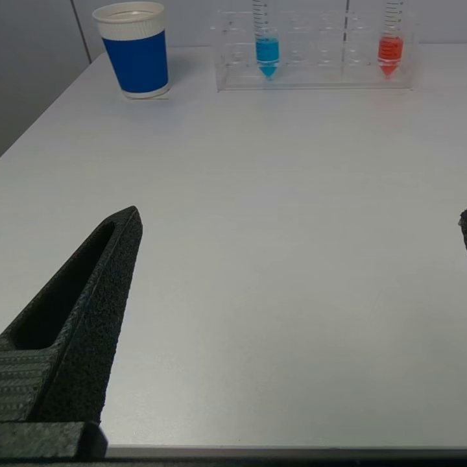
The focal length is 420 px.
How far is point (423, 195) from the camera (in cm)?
35.1
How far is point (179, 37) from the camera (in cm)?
64.9
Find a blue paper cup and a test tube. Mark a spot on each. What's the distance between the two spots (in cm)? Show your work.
Blue paper cup: pixel (131, 20), depth ≈ 44.7 cm
Test tube: pixel (267, 44), depth ≈ 49.5 cm
Gap across the image ≈ 14.5 cm
Depth gap = 49.5 - 44.7 = 4.8 cm
Straight-line distance = sqrt(gap across the image^2 + depth gap^2) = sqrt(14.5^2 + 4.8^2) = 15.3 cm
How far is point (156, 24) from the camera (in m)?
0.47
